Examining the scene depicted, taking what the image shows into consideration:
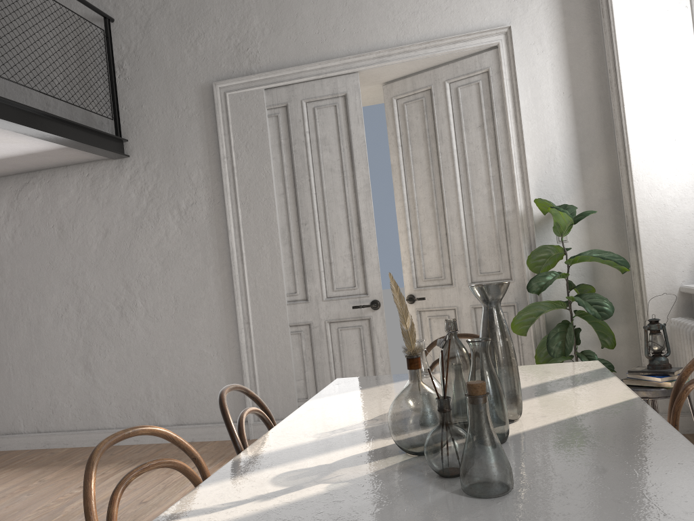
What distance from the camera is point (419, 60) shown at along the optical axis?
4620mm

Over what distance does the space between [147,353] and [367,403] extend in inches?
139

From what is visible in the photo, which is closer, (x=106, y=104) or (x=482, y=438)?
(x=482, y=438)

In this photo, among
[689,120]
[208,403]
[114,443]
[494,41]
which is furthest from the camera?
[208,403]

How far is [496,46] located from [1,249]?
15.2 ft

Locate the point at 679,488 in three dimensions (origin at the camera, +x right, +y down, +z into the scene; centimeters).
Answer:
(60, 40, 108)

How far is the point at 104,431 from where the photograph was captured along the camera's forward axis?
205 inches

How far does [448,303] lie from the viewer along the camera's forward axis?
15.8ft

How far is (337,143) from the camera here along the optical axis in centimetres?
478

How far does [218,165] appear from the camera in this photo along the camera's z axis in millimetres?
4968

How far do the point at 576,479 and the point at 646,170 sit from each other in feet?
10.7

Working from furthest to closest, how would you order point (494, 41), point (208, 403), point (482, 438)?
point (208, 403)
point (494, 41)
point (482, 438)

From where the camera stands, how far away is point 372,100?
5567 millimetres

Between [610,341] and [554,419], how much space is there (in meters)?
2.66

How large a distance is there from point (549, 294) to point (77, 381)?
404 centimetres

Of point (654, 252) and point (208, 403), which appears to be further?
point (208, 403)

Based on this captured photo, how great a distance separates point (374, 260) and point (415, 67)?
1.58m

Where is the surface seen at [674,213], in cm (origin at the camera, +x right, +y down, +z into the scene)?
(210, -34, 386)

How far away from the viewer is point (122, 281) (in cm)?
518

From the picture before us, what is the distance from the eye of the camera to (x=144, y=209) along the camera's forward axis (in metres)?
5.13

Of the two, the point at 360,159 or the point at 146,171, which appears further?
the point at 146,171

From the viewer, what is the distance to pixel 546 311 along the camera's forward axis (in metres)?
4.12

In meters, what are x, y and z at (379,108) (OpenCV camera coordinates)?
(2.39, -11.45, 43.74)
